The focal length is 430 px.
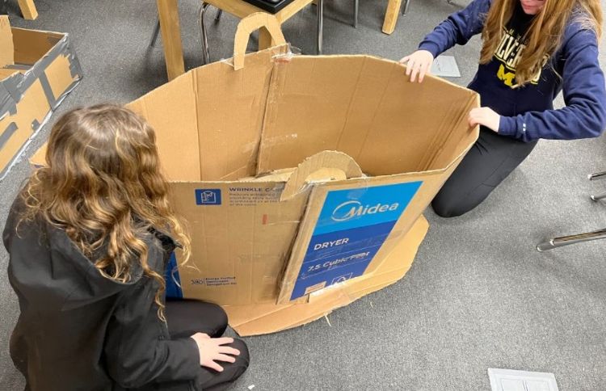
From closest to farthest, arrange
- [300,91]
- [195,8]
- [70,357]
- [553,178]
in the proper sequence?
[70,357] → [300,91] → [553,178] → [195,8]

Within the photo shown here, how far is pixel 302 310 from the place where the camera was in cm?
124

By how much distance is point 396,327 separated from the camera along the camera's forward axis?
4.15ft

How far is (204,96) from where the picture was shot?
3.34 ft

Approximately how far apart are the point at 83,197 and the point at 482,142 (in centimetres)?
125

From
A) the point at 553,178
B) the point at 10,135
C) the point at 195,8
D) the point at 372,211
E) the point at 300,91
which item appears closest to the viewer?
the point at 372,211

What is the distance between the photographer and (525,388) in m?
1.21

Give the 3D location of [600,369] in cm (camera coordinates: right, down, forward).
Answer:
(89, 52, 128)

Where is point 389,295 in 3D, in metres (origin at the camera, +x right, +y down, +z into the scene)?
(0.27, 0.31, 1.32)

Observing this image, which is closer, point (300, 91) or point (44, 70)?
point (300, 91)

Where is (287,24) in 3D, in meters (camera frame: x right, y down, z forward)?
(-0.08, -0.88, 2.20)

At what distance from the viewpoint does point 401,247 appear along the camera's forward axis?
1.42 metres

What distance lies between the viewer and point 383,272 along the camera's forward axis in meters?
1.35

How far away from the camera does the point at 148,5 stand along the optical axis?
216cm

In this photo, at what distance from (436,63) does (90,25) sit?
5.50ft

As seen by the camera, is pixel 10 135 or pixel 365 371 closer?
pixel 365 371

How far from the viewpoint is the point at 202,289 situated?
108cm

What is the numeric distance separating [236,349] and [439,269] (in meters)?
0.73

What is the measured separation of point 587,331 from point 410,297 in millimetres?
574

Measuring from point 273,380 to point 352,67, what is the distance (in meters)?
0.84

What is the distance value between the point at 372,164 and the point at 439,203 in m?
0.32

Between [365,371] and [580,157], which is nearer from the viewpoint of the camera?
[365,371]

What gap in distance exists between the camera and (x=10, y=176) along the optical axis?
143cm
